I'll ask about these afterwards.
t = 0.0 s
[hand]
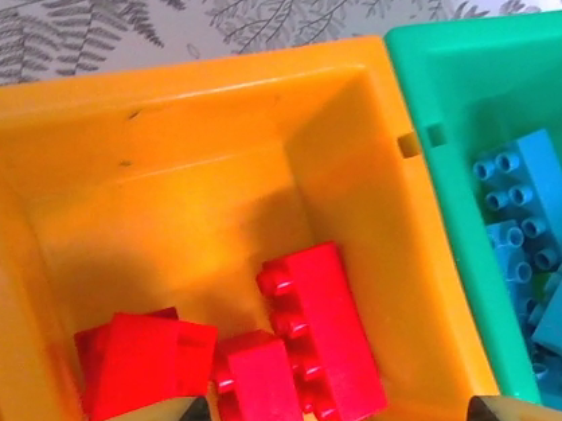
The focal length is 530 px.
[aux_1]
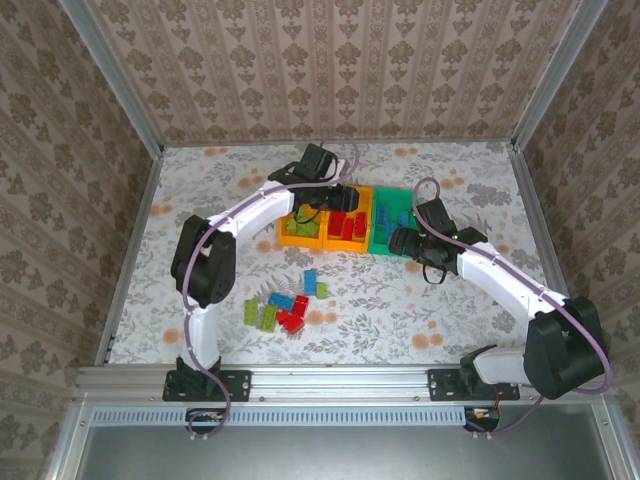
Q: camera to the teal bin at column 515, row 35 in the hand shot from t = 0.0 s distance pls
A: roughly 0.171 m
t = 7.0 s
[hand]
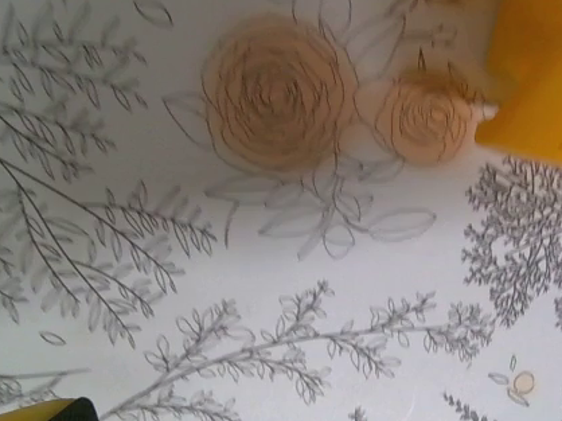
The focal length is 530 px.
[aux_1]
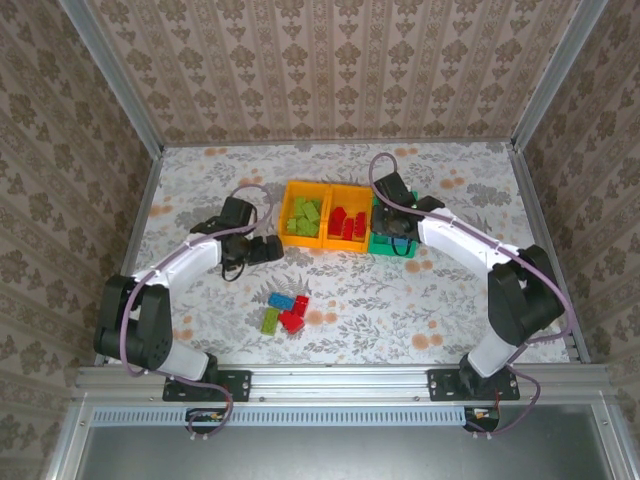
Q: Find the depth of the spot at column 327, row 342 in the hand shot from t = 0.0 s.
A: roughly 0.181 m
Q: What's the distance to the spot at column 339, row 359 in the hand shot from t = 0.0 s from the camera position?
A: roughly 0.181 m
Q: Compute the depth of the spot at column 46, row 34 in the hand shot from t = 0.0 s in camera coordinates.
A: roughly 0.203 m
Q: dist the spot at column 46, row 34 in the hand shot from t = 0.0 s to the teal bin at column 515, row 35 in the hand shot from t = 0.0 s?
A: roughly 0.168 m
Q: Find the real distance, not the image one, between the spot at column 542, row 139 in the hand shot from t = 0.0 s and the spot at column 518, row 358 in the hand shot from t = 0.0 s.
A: roughly 0.118 m
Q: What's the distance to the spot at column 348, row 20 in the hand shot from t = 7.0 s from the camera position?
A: roughly 0.139 m
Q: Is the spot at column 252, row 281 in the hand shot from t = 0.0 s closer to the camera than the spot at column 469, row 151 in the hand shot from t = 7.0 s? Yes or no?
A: no
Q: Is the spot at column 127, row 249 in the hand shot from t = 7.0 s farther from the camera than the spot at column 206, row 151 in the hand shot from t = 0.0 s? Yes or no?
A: no
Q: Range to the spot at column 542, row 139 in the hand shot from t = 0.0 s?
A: roughly 0.226 m
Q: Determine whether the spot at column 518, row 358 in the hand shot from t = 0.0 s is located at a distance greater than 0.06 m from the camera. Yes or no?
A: yes
